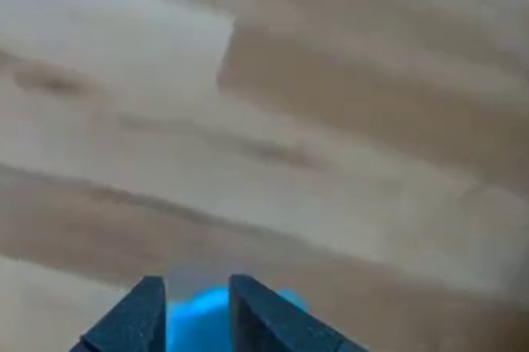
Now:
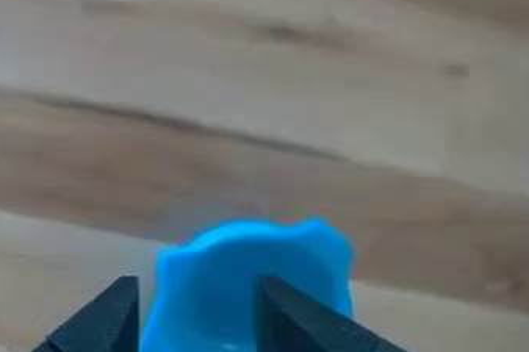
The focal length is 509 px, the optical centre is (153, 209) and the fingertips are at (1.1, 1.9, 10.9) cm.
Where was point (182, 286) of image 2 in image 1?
[185, 340]
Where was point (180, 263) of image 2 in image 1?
[184, 321]
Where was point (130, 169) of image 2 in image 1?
[150, 244]
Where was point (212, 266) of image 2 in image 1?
[209, 324]
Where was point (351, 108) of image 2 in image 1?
[316, 209]
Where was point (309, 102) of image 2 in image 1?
[285, 203]
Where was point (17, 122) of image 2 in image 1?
[68, 204]
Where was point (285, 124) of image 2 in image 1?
[267, 218]
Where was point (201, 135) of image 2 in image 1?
[205, 222]
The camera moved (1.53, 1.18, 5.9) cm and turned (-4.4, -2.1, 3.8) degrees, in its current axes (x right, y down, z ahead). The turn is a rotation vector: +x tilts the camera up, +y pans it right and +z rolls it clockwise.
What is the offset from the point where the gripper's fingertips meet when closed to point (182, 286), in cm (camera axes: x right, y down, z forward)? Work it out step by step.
Match in image 1: (185, 340)
Lens distortion: small
With the camera's turn undone = (185, 340) rotated by (4.4, 2.1, -3.8) degrees = (210, 296)
Parallax in x = 210 - 182 = 28 px
Pixels from centre = 210 - 153 = 57 px
Depth = (focal length * move right - pixels from centre * move ahead) / parallax = (509 * 1.53 - 57 * 5.9) / 28 = (778.77 - 336.3) / 28 = 442.47 / 28 = 15.8 cm
Right of the camera = (x - centre x) * depth / focal length = (182 - 153) * 15.8 / 509 = 0.9 cm
Down from the camera = (y - centre y) * depth / focal length = (286 - 209) * 15.8 / 509 = 2.4 cm
Offset = (right, down, depth) - fingertips = (0.9, 2.4, 15.8) - (1.1, 1.9, 10.9) = (-0.2, 0.5, 4.9) cm
Between the fingers? no
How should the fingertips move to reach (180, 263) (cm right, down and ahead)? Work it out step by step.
Match in image 1: (184, 321)
Lens distortion: small
With the camera's turn undone = (184, 321) rotated by (4.4, 2.1, -3.8) degrees = (208, 278)
Parallax in x = 208 - 180 = 28 px
Pixels from centre = 208 - 153 = 55 px
Depth = (focal length * move right - pixels from centre * move ahead) / parallax = (509 * 1.53 - 55 * 5.9) / 28 = (778.77 - 324.5) / 28 = 454.27 / 28 = 16.2 cm
Right of the camera = (x - centre x) * depth / focal length = (180 - 153) * 16.2 / 509 = 0.9 cm
Down from the camera = (y - centre y) * depth / focal length = (263 - 209) * 16.2 / 509 = 1.7 cm
Offset = (right, down, depth) - fingertips = (0.9, 1.7, 16.2) - (1.1, 1.9, 10.9) = (-0.2, -0.2, 5.3) cm
Between the fingers? no
